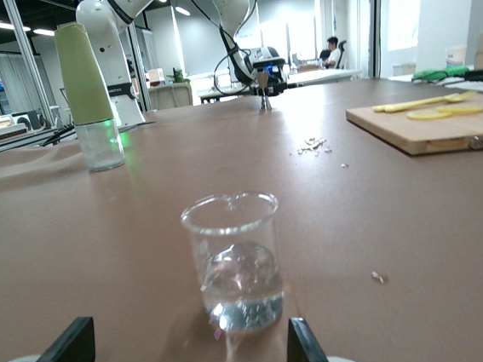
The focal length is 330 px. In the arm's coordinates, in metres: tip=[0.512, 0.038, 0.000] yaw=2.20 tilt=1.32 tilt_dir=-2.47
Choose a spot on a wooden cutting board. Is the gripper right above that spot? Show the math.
Wooden cutting board: at (449, 134)
Spot straight below the gripper: (197, 338)
Error right in the picture ≈ 0.293 m
Error up in the picture ≈ 0.254 m
Picture right, in the arm's axes = (cos(yaw), sin(yaw)) = (cos(2.20), sin(2.20)) = (-0.589, 0.808)
Picture up, in the arm's axes = (-sin(yaw), cos(yaw)) = (-0.808, -0.589)
Move = error right × picture right + error up × picture up = 0.293 × (-0.589, 0.808) + 0.254 × (-0.808, -0.589) = (-0.378, 0.087) m
Target = tip + move = (0.512, 0.038) + (-0.378, 0.087) = (0.134, 0.125) m
Length of the move = √((-0.378)² + 0.087²) = 0.388 m
Lined up (within 0.02 m)? 0.388 ≥ 0.02, so no
